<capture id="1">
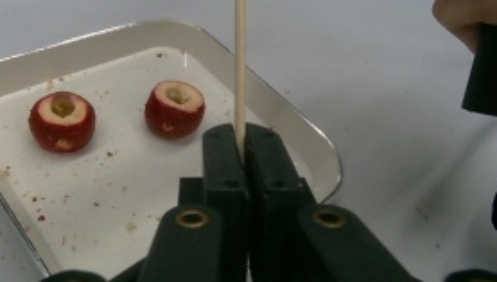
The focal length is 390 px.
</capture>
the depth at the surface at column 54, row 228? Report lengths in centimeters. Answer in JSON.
{"result_cm": 15.0}
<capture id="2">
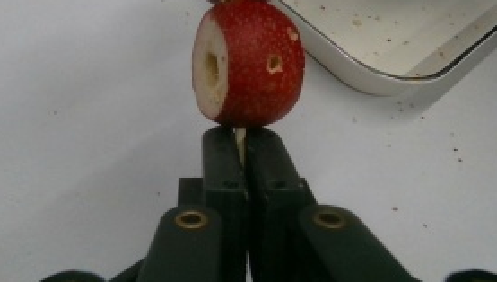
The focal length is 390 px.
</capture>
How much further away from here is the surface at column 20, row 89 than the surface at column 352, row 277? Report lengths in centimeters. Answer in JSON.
{"result_cm": 8.4}
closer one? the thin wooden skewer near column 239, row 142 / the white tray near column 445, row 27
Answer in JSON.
{"result": "thin wooden skewer"}
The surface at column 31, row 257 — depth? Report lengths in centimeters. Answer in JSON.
{"result_cm": 11.2}
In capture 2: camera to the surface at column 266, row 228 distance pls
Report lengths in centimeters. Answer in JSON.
{"result_cm": 7.5}
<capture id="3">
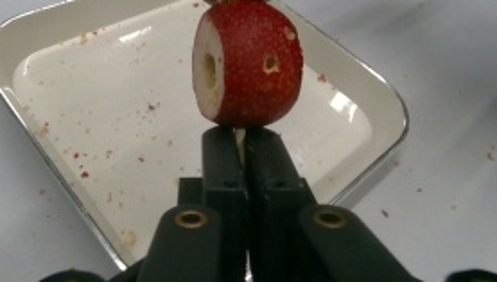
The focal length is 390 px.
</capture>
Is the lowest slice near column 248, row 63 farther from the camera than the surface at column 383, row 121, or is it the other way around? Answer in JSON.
{"result": "surface at column 383, row 121"}
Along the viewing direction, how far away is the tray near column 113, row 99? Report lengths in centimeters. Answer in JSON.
{"result_cm": 16.8}
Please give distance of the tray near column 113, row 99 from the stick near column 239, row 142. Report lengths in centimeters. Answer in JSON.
{"result_cm": 9.4}
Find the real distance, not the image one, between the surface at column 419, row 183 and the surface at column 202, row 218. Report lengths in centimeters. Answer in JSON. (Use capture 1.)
{"result_cm": 20.8}
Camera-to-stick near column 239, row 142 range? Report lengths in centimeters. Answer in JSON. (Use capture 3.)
{"result_cm": 9.7}
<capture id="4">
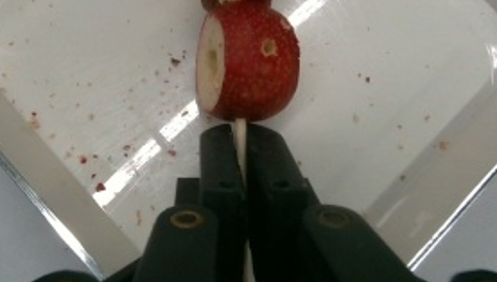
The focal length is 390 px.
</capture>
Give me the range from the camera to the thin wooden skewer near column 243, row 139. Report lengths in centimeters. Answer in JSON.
{"result_cm": 9.2}
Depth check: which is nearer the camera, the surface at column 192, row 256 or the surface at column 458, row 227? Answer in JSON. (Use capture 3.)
{"result": "surface at column 192, row 256"}
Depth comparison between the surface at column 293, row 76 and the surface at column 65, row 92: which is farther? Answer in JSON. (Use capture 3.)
{"result": "surface at column 65, row 92"}
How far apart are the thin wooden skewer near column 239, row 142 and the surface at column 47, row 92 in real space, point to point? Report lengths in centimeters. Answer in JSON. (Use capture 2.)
{"result_cm": 9.3}
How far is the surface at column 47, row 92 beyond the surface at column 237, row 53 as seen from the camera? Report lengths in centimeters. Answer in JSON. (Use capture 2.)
{"result_cm": 6.6}
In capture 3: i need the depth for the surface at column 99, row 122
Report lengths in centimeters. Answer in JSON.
{"result_cm": 15.9}
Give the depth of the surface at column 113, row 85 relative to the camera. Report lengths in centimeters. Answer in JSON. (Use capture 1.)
{"result_cm": 21.2}
